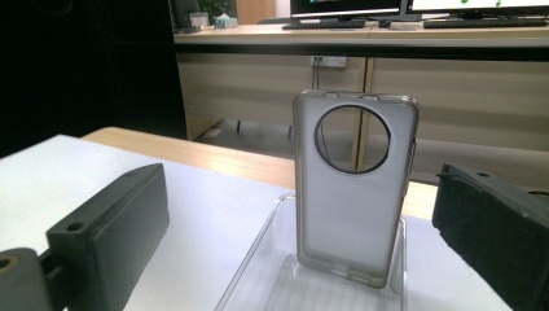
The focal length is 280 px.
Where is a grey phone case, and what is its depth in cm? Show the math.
Pixel: (350, 202)
Endpoints: (297, 185), (406, 192)
Apparent size = sqrt((406 - 297)^2 + (192 - 185)^2) = 109 px
True size ≈ 7.9 cm
Distance from the camera = focal length * true size / apparent size = 280 * 7.9 / 109 = 20.3 cm
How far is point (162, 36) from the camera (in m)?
1.215
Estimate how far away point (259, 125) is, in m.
2.242
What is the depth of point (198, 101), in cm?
172.2
